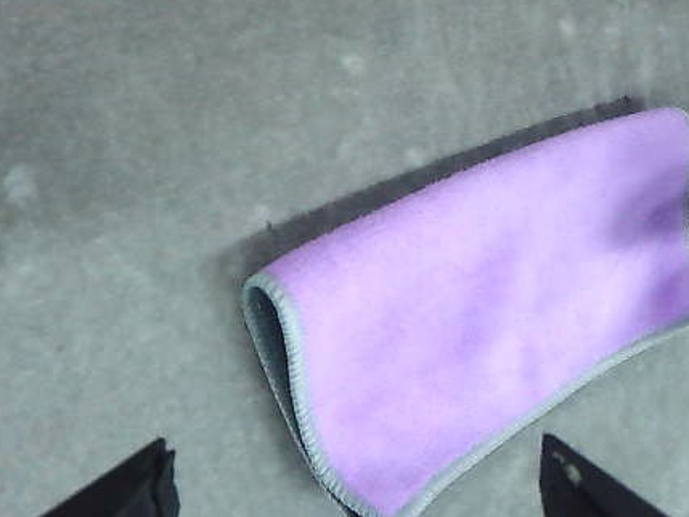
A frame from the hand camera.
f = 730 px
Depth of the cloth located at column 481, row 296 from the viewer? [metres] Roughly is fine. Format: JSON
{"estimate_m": 0.29}

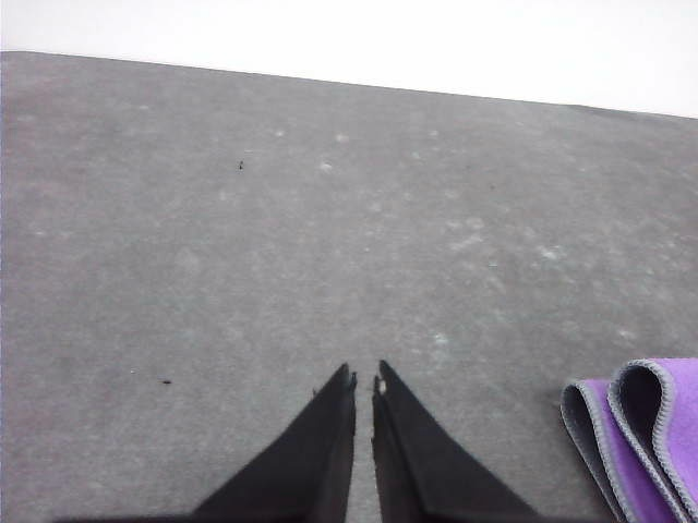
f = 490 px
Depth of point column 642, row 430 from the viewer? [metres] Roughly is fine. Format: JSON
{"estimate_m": 0.23}

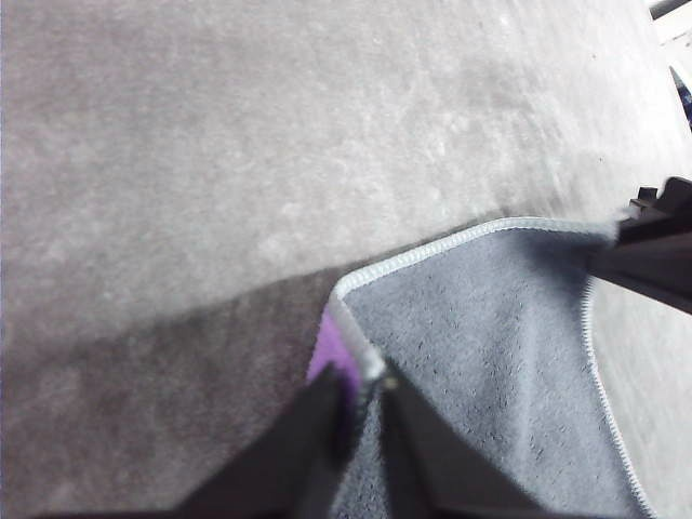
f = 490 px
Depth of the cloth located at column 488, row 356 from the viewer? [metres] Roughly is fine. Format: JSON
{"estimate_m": 0.23}

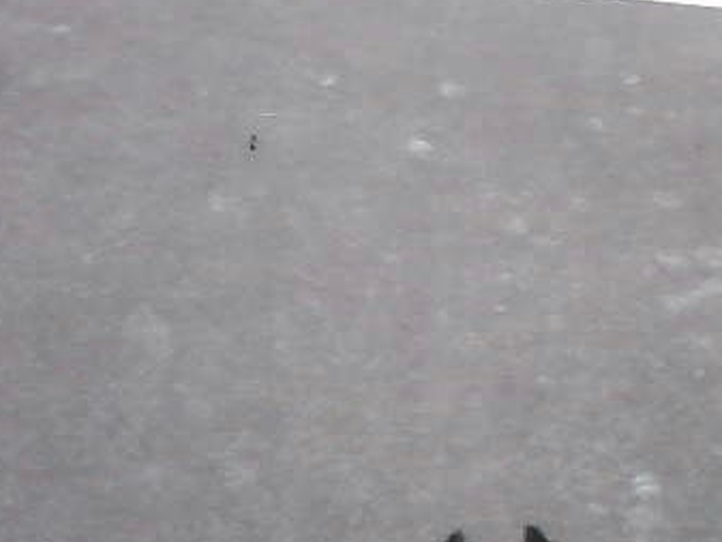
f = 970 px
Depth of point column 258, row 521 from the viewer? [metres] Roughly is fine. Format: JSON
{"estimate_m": 0.27}

